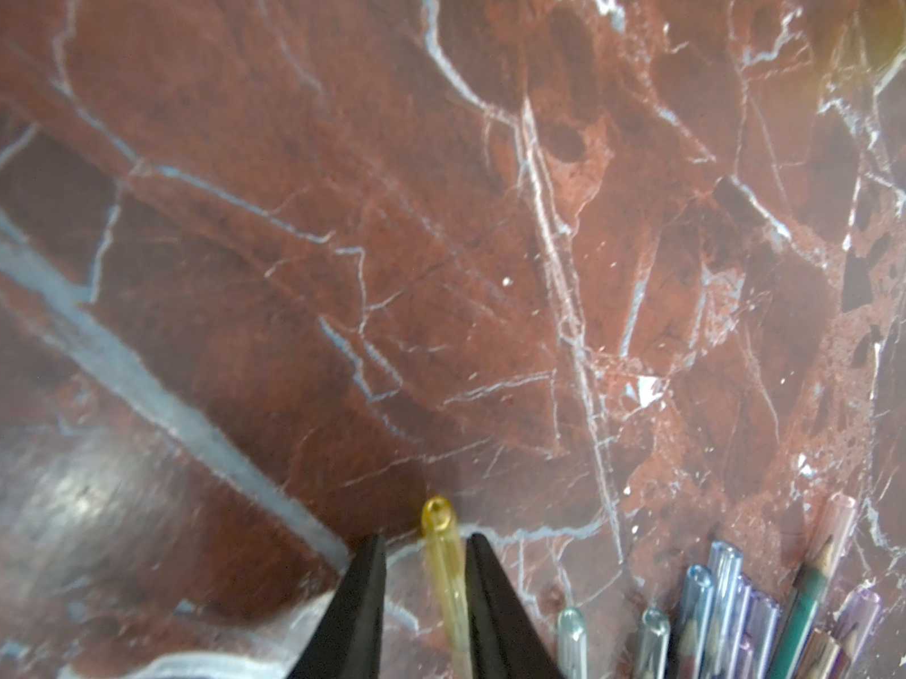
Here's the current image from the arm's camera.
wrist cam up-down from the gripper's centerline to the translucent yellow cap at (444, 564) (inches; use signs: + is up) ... -0.4
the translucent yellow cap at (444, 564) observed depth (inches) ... 4.1
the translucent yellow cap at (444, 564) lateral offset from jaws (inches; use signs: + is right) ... 0.2
